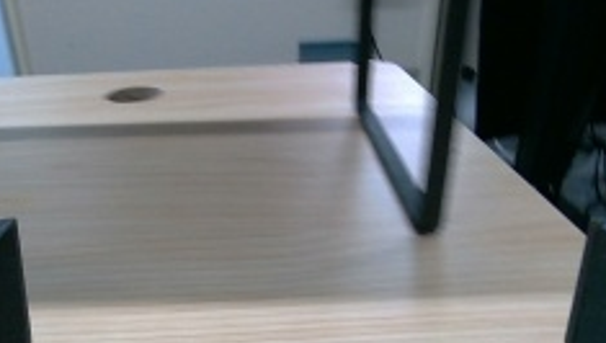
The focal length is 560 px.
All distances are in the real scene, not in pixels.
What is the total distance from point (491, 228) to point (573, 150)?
121.6 centimetres

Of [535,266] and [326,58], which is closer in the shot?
[535,266]

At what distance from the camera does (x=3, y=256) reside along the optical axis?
0.080 meters

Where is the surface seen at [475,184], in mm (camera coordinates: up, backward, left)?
(-8, -322, -95)

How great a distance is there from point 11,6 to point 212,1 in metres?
0.532

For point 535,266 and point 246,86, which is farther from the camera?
point 246,86

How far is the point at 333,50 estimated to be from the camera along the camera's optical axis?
61.48 inches

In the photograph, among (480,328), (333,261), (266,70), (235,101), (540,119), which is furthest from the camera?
(540,119)

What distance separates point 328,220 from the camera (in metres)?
0.280

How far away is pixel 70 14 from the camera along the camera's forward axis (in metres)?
1.457

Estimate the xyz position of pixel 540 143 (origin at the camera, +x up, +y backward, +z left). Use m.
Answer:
(0.063, -1.348, -0.539)

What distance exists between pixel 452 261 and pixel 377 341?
0.066 metres

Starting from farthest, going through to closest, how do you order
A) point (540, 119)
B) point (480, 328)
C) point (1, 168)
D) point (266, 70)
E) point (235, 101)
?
1. point (540, 119)
2. point (266, 70)
3. point (235, 101)
4. point (1, 168)
5. point (480, 328)

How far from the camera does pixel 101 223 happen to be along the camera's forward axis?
0.895 feet

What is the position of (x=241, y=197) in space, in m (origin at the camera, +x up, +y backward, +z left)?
(-0.014, -0.303, 0.034)

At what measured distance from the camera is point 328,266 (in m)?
0.241

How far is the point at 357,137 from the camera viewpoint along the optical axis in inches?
15.37

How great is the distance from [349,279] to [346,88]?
0.971 feet

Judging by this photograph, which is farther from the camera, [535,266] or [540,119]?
[540,119]

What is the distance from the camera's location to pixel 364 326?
0.676ft

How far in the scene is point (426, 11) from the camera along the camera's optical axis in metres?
1.545

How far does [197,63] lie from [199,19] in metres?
0.120

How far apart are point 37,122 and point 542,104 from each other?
3.849ft
